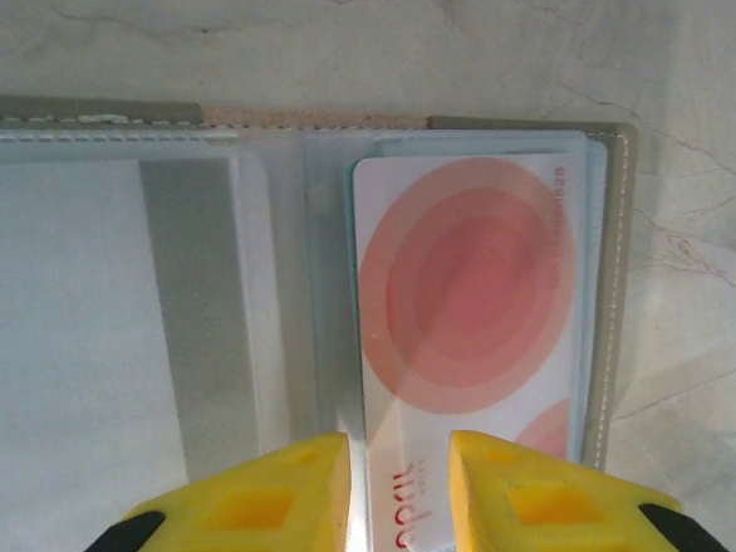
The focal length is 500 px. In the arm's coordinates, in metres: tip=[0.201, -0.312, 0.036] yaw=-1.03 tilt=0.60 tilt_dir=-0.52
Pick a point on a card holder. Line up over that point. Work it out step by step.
Card holder: at (616, 283)
Going straight down, the gripper lands at: (381, 442)
Offset right in the image ≈ 0.081 m
Offset up in the image ≈ 0.022 m
Image right, in the arm's axes = (cos(yaw), sin(yaw)) = (cos(-1.03), sin(-1.03)) = (0.515, -0.857)
Image up, in the arm's axes = (-sin(yaw), cos(yaw)) = (0.857, 0.515)
Move = offset right × image right + offset up × image up = 0.081 × (0.515, -0.857) + 0.022 × (0.857, 0.515) = (0.061, -0.058) m
Target = tip + move = (0.201, -0.312) + (0.061, -0.058) = (0.262, -0.370) m
Length of the move = √(0.061² + (-0.058)²) = 0.084 m
Lined up to begin with (within 0.02 m)? 0.084 ≥ 0.02, so no
